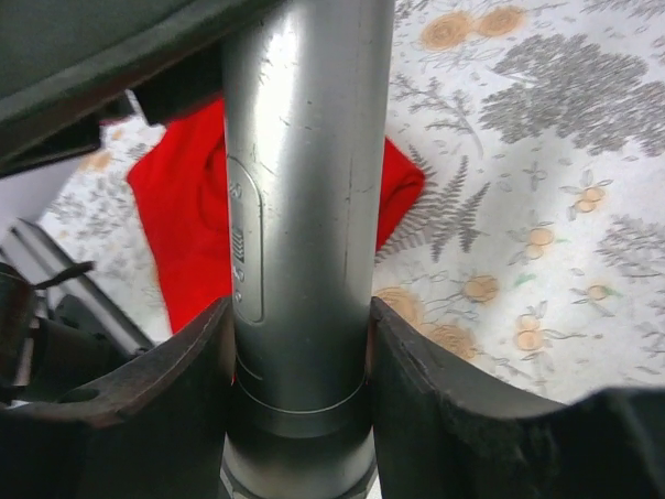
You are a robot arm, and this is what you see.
How far from the camera would you say pixel (456, 54) is? Answer in a sentence.
It's 36.7 centimeters away.
Tell me the distance between pixel (76, 29) and pixel (542, 353). Tell me briefly.
approx 24.9 centimeters
So how far is pixel (102, 52) from pixel (478, 79)? Answer in a sentence.
They're about 32.6 centimeters apart.
Along the viewing direction, how far away is pixel (542, 353)? Tell me briefly.
About 25.1 centimeters.
Let me know whether pixel (429, 242) is farther from the camera than 20 centimeters. True or false?
true
How far away does pixel (199, 88) sit from the point where this was shot? Tell me briefly.
Maybe 12.1 centimeters.
depth check: pixel (102, 52) vs pixel (478, 79), which is farther
Answer in a sentence.
The more distant is pixel (478, 79).
Determine the distance from pixel (429, 242) to pixel (456, 54). Tell me briefly.
About 15.9 centimeters.
